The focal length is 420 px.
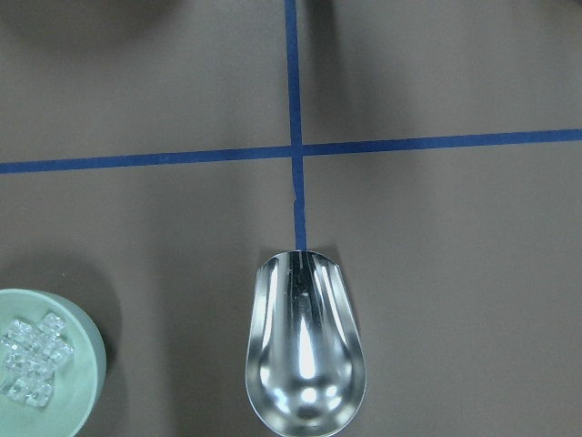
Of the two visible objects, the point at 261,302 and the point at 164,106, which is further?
the point at 164,106

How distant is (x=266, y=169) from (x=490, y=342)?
25.2 centimetres

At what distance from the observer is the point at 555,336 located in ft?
1.215

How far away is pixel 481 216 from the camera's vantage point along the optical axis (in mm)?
373

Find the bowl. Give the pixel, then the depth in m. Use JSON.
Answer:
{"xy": [77, 365], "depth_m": 0.386}

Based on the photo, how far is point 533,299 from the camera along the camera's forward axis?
14.61 inches

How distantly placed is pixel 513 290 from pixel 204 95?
328mm

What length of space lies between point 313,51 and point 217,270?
0.712 ft

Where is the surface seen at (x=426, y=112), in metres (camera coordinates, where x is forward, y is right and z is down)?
(0.376, 0.120, -0.094)

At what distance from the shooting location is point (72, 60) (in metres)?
0.390

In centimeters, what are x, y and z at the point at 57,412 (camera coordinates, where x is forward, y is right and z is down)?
(37.7, -21.1, 17.6)

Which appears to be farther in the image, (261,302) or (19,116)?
(19,116)

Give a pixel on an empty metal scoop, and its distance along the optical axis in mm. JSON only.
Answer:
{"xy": [305, 341], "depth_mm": 352}

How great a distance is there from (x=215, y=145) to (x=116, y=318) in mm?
183

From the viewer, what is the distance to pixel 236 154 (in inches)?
15.09

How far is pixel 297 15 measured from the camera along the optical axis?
381 mm

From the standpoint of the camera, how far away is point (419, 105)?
37.6cm

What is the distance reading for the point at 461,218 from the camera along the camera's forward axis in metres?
0.374
